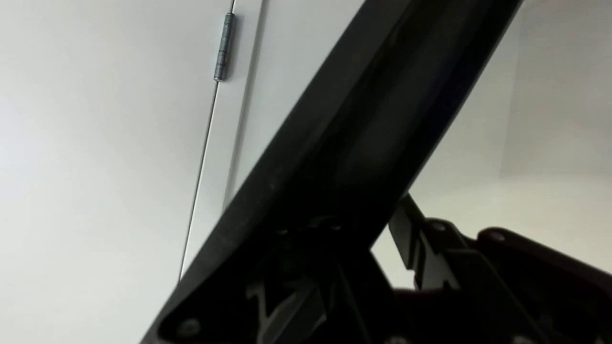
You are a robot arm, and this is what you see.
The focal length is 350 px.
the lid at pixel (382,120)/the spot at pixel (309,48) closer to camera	the lid at pixel (382,120)
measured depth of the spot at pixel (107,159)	620 mm
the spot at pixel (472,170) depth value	686 mm
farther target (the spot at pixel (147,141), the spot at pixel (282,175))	the spot at pixel (147,141)
